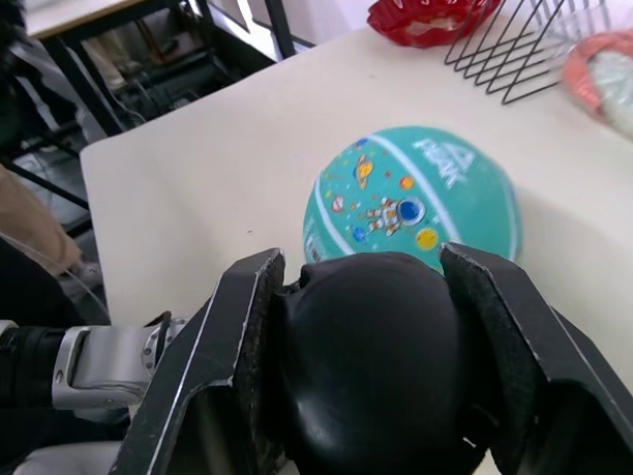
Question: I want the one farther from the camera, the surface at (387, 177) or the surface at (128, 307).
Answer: The surface at (128, 307)

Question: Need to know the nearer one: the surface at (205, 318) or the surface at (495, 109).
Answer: The surface at (205, 318)

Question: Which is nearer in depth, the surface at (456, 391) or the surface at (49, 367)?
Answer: The surface at (456, 391)

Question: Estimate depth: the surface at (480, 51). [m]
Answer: About 0.630 m

